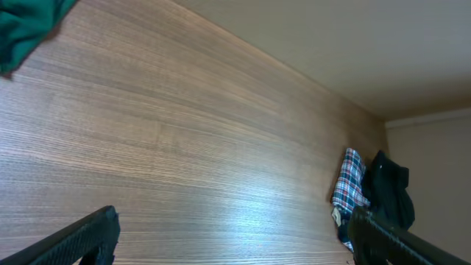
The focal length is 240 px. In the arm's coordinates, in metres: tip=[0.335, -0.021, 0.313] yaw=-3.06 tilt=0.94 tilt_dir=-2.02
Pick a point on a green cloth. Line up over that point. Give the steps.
Green cloth: pixel (30, 17)
Spot straight below the gripper: (108, 210)
Offset right in the picture ≈ -0.142 m
Offset up in the picture ≈ 0.257 m
Picture right, in the arm's axes = (cos(yaw), sin(yaw)) = (cos(-3.06), sin(-3.06)) = (-0.997, -0.082)
Picture up, in the arm's axes = (-sin(yaw), cos(yaw)) = (0.082, -0.997)
Move = offset right × picture right + offset up × picture up = -0.142 × (-0.997, -0.082) + 0.257 × (0.082, -0.997) = (0.163, -0.245) m
Target = tip + move = (0.335, -0.021) + (0.163, -0.245) = (0.498, -0.266) m
Length of the move = √(0.163² + (-0.245)²) = 0.294 m
Lined up before the move (within 0.02 m)? 0.294 ≥ 0.02, so no
